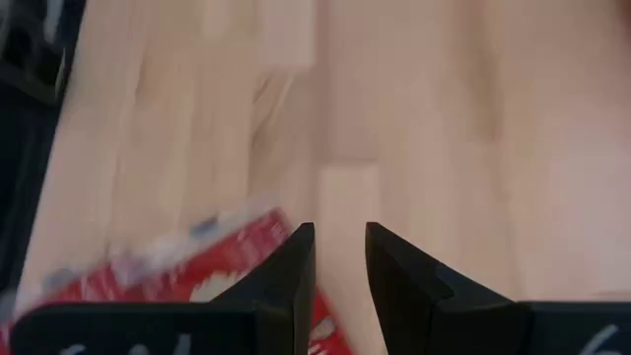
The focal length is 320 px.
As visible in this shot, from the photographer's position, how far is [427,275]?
0.224 ft

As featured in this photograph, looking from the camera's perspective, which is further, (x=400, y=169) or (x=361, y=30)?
(x=361, y=30)

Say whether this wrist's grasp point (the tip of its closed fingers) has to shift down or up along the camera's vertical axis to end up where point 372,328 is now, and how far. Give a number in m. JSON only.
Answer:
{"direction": "down", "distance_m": 0.076}

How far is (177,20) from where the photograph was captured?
0.266 meters

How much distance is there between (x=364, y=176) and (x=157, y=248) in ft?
0.496

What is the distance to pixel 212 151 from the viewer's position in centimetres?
23.4

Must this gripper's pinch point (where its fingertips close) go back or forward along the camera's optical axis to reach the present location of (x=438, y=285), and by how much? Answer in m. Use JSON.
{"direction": "back", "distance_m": 0.045}

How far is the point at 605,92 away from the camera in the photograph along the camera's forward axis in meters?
0.243

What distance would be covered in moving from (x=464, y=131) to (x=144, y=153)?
0.238 metres

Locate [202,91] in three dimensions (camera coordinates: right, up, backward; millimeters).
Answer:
(-87, 69, -248)

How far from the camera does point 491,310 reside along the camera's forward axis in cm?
4.4

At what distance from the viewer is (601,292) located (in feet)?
0.676

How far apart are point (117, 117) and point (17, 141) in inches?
2.76

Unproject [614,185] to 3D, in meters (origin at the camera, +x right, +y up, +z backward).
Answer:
(0.213, -0.004, -0.224)

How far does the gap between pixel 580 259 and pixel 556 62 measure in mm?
153

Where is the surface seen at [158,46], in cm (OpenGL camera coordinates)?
(-12.8, 10.9, -25.9)

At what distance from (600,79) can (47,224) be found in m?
0.424

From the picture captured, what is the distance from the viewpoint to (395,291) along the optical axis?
78mm

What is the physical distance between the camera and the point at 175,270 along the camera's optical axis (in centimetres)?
20.1

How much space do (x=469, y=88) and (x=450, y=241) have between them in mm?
120

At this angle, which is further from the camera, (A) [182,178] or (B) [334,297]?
(A) [182,178]

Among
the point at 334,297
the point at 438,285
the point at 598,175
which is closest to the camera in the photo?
the point at 438,285

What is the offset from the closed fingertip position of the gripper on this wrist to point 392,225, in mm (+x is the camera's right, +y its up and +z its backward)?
(43, -13, -110)

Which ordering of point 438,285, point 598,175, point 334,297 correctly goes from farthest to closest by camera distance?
1. point 598,175
2. point 334,297
3. point 438,285

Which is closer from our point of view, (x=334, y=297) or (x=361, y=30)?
(x=334, y=297)

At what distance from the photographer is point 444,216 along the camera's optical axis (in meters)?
0.220

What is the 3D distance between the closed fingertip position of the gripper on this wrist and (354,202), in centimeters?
11.6
